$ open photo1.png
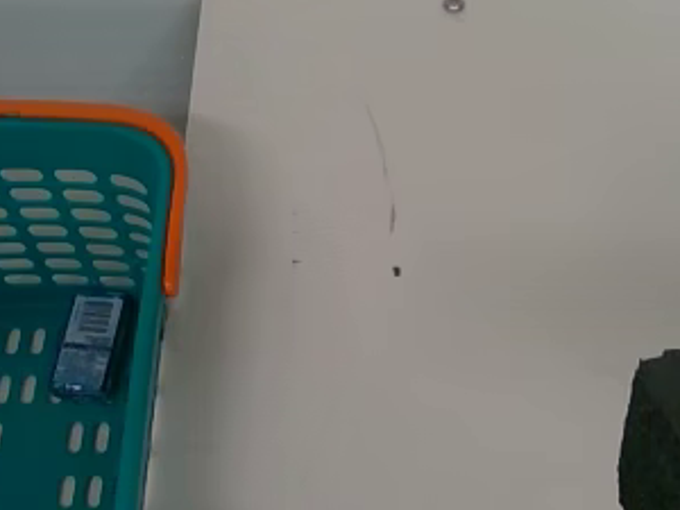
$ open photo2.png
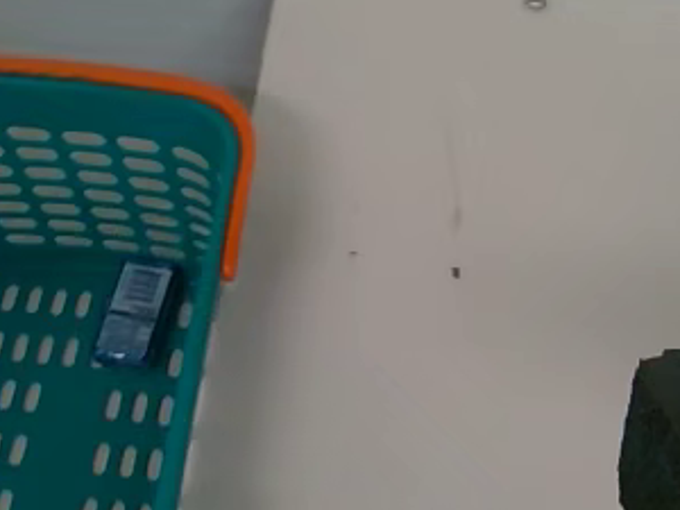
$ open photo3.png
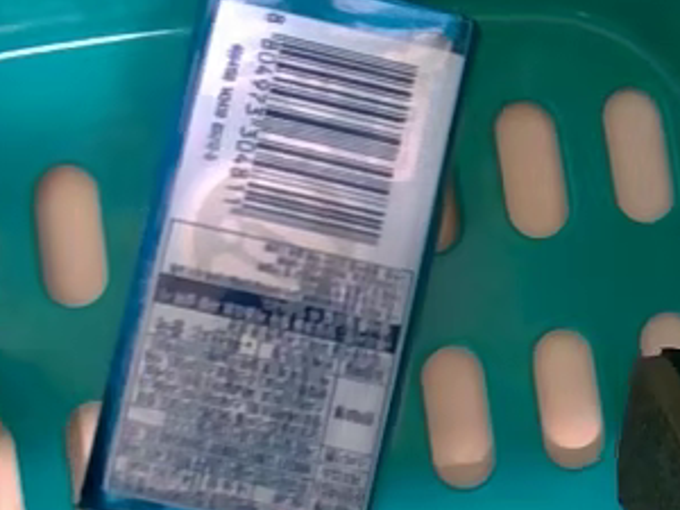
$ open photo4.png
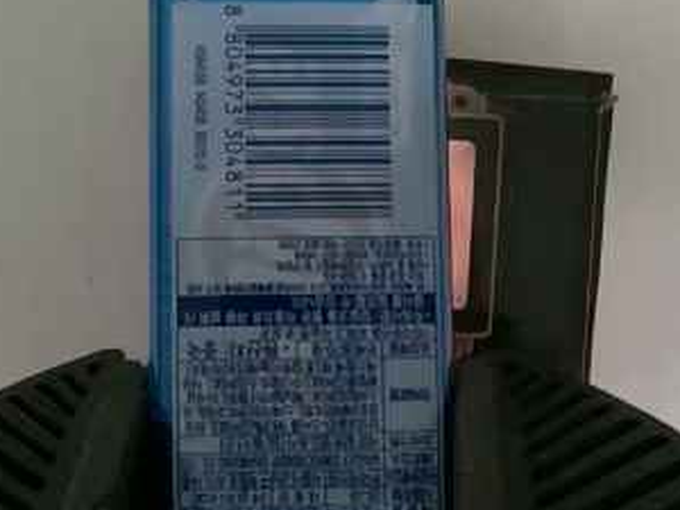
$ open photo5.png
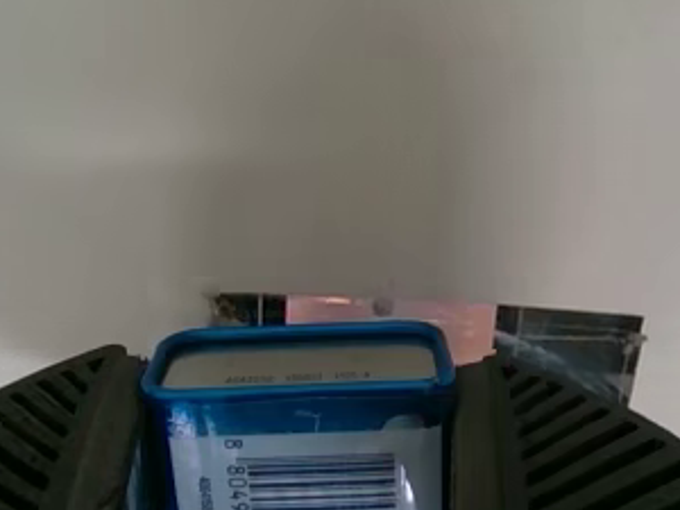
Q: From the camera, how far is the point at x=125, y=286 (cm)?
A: around 13.6 cm
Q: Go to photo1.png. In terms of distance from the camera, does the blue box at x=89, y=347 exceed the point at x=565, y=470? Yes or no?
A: yes
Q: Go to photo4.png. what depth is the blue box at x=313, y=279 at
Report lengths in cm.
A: around 11.6 cm
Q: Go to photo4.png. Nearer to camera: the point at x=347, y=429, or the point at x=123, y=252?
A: the point at x=347, y=429
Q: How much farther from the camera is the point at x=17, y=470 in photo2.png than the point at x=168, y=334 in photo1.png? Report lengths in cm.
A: 9.3 cm
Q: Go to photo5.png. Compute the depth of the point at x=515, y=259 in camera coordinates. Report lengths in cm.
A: around 13.7 cm
